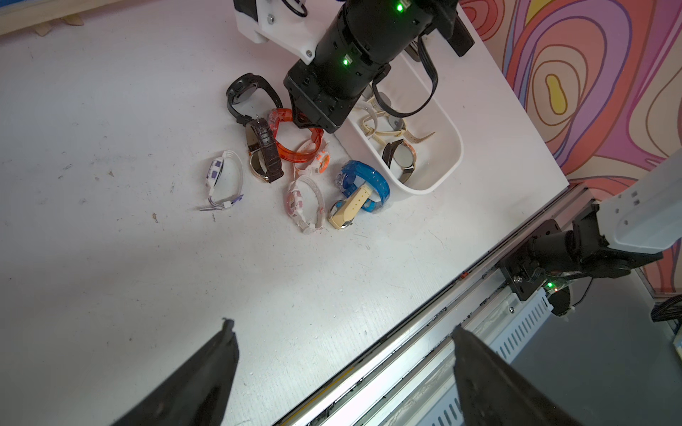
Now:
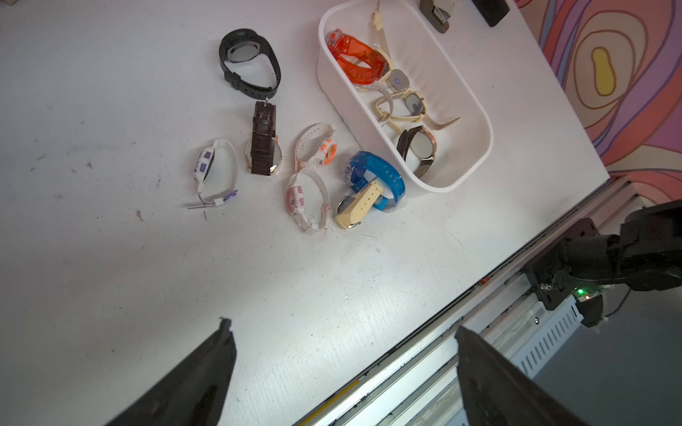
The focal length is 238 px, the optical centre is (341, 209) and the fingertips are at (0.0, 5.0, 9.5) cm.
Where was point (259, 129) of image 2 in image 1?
[260, 141]
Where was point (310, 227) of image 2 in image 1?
[308, 226]
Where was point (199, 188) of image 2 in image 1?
[210, 192]
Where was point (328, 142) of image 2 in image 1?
[323, 153]
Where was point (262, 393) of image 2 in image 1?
[267, 378]
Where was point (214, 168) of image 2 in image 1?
[222, 176]
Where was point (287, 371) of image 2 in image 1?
[289, 357]
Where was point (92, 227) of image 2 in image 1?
[112, 227]
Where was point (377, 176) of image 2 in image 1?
[366, 181]
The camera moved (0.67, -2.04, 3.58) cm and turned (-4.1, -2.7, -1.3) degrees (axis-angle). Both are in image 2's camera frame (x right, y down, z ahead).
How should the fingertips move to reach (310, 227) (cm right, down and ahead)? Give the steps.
In image 1: (308, 226)
Lens distortion: small
Corrected for the turn = (308, 226) rotated by (4.1, 2.7, 1.3) degrees = (319, 208)
Disparity in y = 208 - 227 = -19 px
Pixels from centre = 208 - 209 = -1 px
Depth = (focal length · move down - pixels from centre · move ahead) / disparity = (238 · (-2.04) - (-1) · 3.58) / (-19) = (-485.52 - (-3.58)) / (-19) = -481.94 / (-19) = 25.4 cm
Right of the camera = (x - centre x) · depth / focal length = (310 - 341) · 25.4 / 238 = -3.3 cm
Down from the camera = (y - centre y) · depth / focal length = (227 - 209) · 25.4 / 238 = 1.9 cm
From the fingertips = (right, down, depth) - fingertips = (-3.3, 1.9, 25.4) - (0.0, 5.0, 9.5) = (-3.3, -3.1, 15.9) cm
Between the fingers? no
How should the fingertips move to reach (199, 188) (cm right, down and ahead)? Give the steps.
In image 1: (210, 192)
Lens distortion: small
Corrected for the turn = (210, 192) rotated by (4.1, 2.7, 1.3) degrees = (224, 173)
Disparity in x = 224 - 199 = 25 px
Pixels from centre = 224 - 341 = -117 px
Depth = (focal length · move right - pixels from centre · move ahead) / disparity = (238 · 0.67 - (-117) · 3.58) / 25 = (159.46 - (-418.86)) / 25 = 578.32 / 25 = 23.1 cm
Right of the camera = (x - centre x) · depth / focal length = (199 - 341) · 23.1 / 238 = -13.8 cm
Down from the camera = (y - centre y) · depth / focal length = (188 - 209) · 23.1 / 238 = -2.0 cm
From the fingertips = (right, down, depth) - fingertips = (-13.8, -2.0, 23.1) - (0.0, 5.0, 9.5) = (-13.8, -7.0, 13.6) cm
Between the fingers? no
